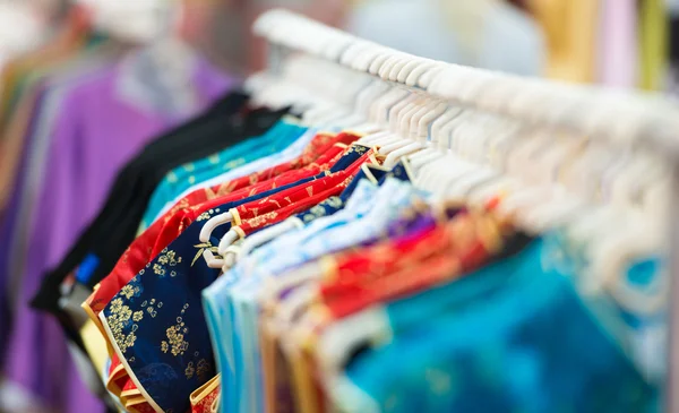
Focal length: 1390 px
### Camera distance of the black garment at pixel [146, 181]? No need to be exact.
Approximately 162 cm.

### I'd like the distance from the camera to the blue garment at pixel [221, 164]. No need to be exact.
Approximately 160 cm.

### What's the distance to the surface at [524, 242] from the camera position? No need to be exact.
Approximately 117 cm.

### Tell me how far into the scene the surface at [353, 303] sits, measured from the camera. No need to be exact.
Approximately 113 cm.

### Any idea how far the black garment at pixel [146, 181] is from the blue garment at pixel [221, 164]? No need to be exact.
Approximately 9 cm.

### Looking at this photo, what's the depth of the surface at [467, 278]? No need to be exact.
Approximately 115 cm.

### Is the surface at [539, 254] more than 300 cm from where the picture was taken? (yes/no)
No.

